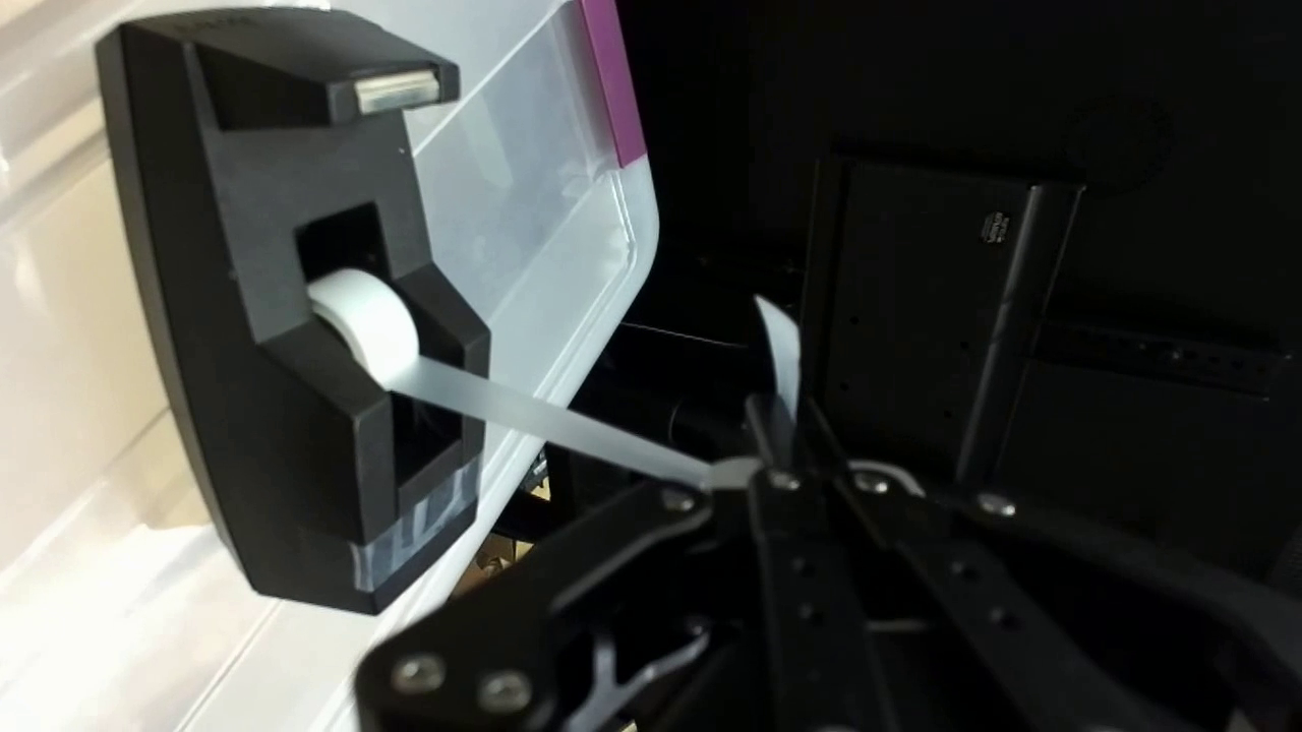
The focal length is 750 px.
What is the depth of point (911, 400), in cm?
69.2
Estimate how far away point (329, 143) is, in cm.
18.5
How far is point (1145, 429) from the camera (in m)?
0.61
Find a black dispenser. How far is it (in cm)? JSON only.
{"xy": [259, 95], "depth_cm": 15.8}
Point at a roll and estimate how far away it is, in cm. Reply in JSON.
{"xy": [359, 306], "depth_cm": 20.2}
